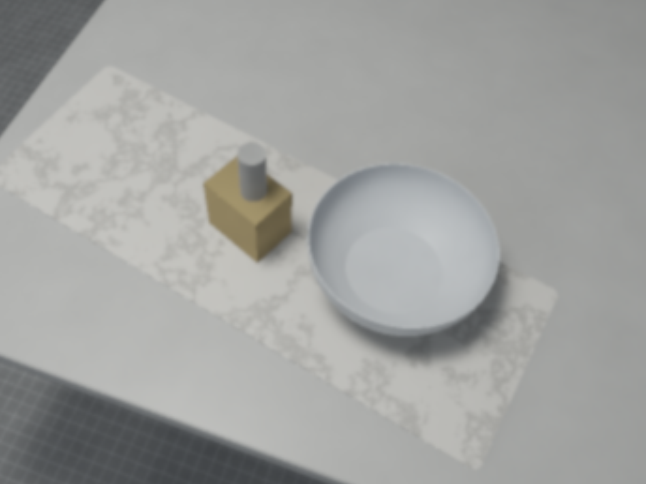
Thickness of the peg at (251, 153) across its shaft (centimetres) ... 2.7cm
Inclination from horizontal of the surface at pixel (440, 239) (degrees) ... 32 deg
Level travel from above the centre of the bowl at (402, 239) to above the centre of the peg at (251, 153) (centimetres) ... 15.9cm
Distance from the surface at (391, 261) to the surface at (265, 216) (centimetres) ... 15.3cm
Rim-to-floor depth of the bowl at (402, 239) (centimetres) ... 6.2cm
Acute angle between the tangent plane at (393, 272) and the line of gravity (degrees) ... 90 deg
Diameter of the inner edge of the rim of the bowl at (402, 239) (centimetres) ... 18.8cm
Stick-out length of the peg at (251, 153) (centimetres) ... 6.2cm
